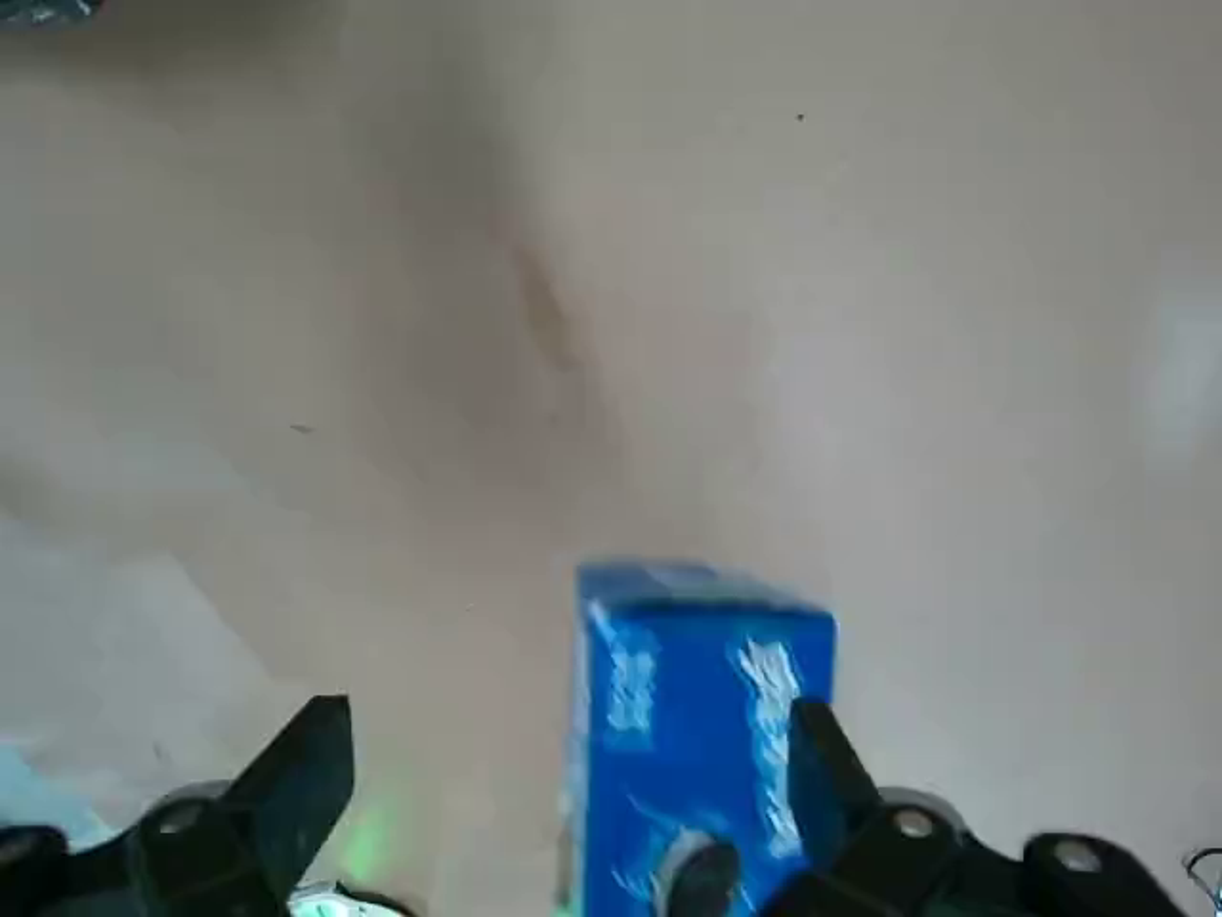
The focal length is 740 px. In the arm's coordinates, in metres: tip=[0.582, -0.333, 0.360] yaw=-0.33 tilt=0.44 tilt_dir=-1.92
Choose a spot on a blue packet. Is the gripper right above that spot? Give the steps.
Blue packet: pixel (694, 654)
Going straight down, the gripper lands at: (614, 240)
Gap right in the image ≈ 0.029 m
Gap up in the image ≈ -0.019 m
Image right, in the arm's axes = (cos(yaw), sin(yaw)) = (cos(-0.33), sin(-0.33)) = (0.946, -0.324)
Image up, in the arm's axes = (-sin(yaw), cos(yaw)) = (0.324, 0.946)
Move = gap right × image right + gap up × image up = 0.029 × (0.946, -0.324) + (-0.019) × (0.324, 0.946) = (0.021, -0.027) m
New position = tip + move = (0.582, -0.333) + (0.021, -0.027) = (0.603, -0.360) m
Length of the move = √(0.021² + (-0.027)²) = 0.034 m
Lined up (within 0.02 m)? 0.034 ≥ 0.02, so no
